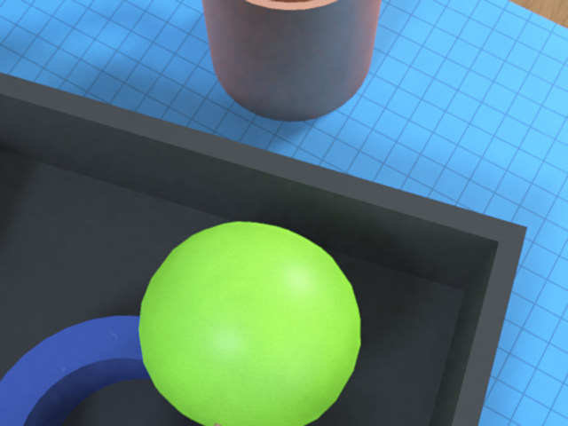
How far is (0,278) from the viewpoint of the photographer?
1.358 feet

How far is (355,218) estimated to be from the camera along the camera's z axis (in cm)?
36.8

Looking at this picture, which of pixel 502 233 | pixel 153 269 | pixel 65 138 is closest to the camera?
pixel 502 233

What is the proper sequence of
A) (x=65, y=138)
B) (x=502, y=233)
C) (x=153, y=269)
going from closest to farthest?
(x=502, y=233)
(x=65, y=138)
(x=153, y=269)

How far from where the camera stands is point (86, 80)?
1.473ft

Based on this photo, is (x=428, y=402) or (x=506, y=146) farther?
(x=506, y=146)

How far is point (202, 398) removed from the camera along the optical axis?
0.293m

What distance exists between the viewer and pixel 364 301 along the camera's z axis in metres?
0.409

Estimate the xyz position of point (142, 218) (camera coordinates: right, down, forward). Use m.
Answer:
(-0.064, 0.003, 0.423)

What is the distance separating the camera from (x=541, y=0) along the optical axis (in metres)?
1.412

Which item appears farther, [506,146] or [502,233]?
[506,146]

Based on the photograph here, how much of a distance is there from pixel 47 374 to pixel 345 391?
0.407ft

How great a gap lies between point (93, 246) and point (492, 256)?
0.578 ft

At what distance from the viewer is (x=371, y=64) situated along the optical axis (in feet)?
1.479

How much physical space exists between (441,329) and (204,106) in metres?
0.151

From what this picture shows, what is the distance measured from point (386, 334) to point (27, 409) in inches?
5.98

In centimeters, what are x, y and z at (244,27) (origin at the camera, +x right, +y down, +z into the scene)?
(-1.6, -7.3, 36.9)

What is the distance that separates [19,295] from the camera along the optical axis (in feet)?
1.349

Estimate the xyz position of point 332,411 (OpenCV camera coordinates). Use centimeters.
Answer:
(2.0, 8.3, 39.4)

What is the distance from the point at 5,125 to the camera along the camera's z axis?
398 millimetres

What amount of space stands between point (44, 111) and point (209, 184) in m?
0.071

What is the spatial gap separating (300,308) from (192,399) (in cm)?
4.6

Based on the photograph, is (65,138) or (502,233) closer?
(502,233)
